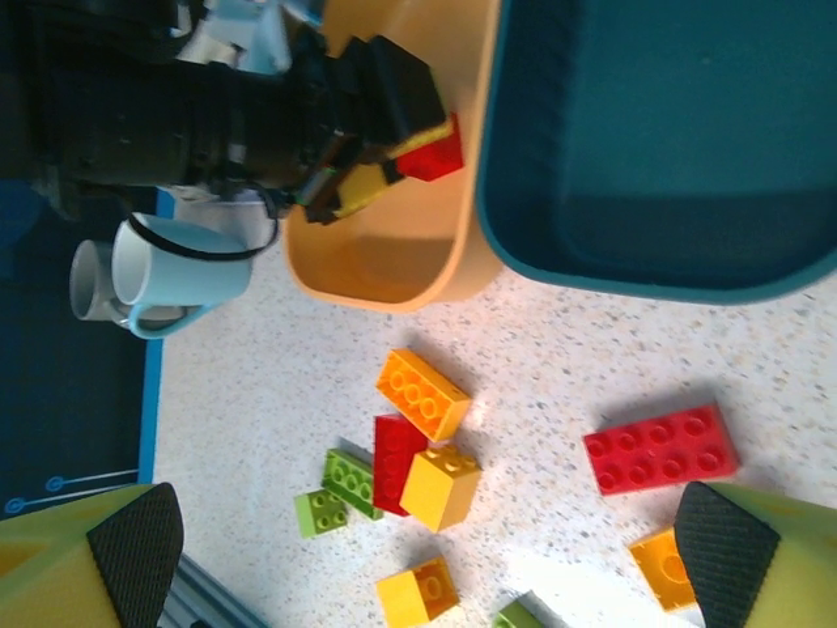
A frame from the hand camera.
<question>What's the minimum gripper opening that fits around the long red lego located at 678,448?</question>
<answer>around 3.0 centimeters</answer>
<question>the yellow lego located at 416,389, width</question>
<answer>around 3.6 centimeters</answer>
<question>Please, the length of the yellow lego located at 416,389?</question>
<answer>around 6.6 centimeters</answer>
